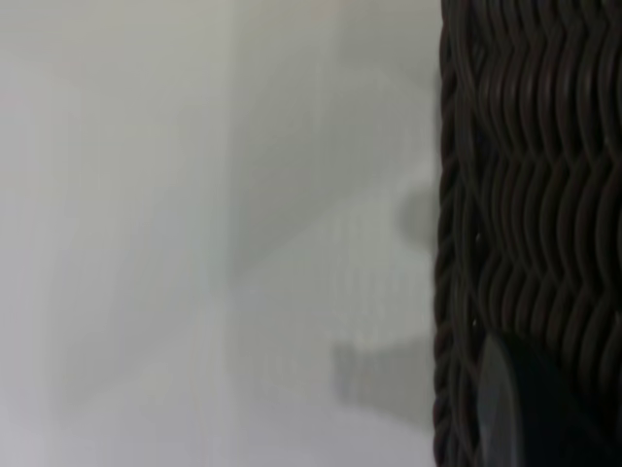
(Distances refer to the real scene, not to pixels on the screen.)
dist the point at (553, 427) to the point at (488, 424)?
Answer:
Roughly 2.9 cm in a straight line.
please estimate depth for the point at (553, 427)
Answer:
9.0 cm.
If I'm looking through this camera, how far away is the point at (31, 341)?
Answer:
29.6 cm from the camera.
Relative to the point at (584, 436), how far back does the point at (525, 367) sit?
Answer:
Around 2.0 cm, I think.
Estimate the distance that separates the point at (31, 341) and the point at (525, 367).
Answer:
Just about 26.0 cm.
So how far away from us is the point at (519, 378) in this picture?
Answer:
The camera is 10.5 cm from the point at (519, 378).
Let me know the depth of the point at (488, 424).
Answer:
About 11.8 cm from the camera.
